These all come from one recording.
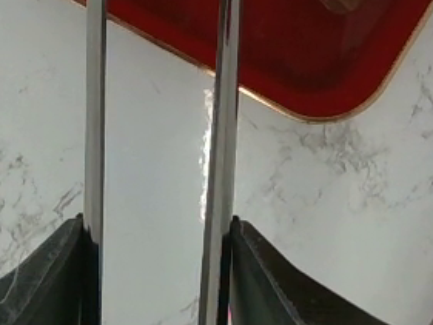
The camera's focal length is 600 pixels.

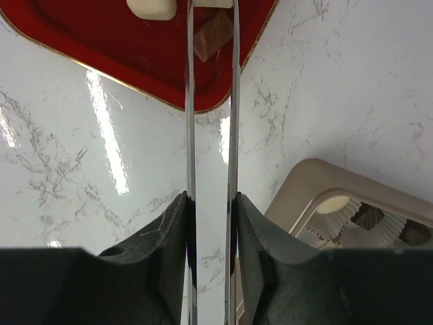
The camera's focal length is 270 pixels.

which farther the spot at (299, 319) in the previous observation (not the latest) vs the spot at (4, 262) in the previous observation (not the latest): the spot at (4, 262) in the previous observation (not the latest)
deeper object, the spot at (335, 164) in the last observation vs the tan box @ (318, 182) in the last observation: the spot at (335, 164) in the last observation
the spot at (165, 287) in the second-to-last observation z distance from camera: 289mm
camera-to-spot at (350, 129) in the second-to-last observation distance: 277mm
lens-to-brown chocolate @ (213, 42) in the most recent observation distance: 185mm
